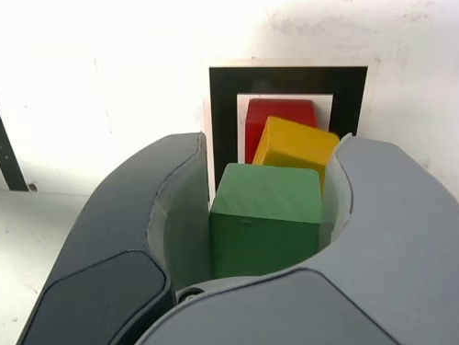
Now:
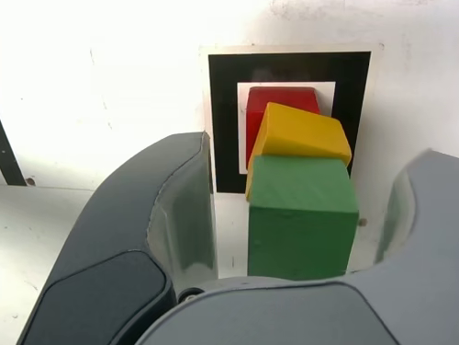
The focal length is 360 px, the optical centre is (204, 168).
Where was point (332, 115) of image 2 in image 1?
[330, 128]
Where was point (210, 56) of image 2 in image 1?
[211, 68]
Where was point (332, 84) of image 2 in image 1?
[330, 96]
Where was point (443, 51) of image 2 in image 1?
[438, 67]
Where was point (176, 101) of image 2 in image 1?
[177, 111]
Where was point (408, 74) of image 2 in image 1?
[404, 88]
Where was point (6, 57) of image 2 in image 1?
[11, 66]
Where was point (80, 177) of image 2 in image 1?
[80, 182]
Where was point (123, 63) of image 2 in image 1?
[126, 73]
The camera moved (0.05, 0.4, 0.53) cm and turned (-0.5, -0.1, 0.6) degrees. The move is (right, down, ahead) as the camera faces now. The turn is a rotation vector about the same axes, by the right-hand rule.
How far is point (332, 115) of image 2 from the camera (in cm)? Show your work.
Same point in image 1: (330, 128)
Lens distortion: small
With the camera's turn undone = (330, 128) rotated by (0.5, 0.1, -0.6) degrees = (330, 123)
Disparity in y = 123 - 115 = 8 px, too small to triangulate
Depth: about 23.3 cm
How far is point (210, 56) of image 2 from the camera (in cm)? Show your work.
Same point in image 1: (211, 68)
Lens distortion: small
With the camera's turn undone = (211, 68) rotated by (0.5, 0.1, -0.6) degrees = (211, 65)
Disparity in y = 65 - 56 = 9 px, too small to triangulate
Depth: about 22.7 cm
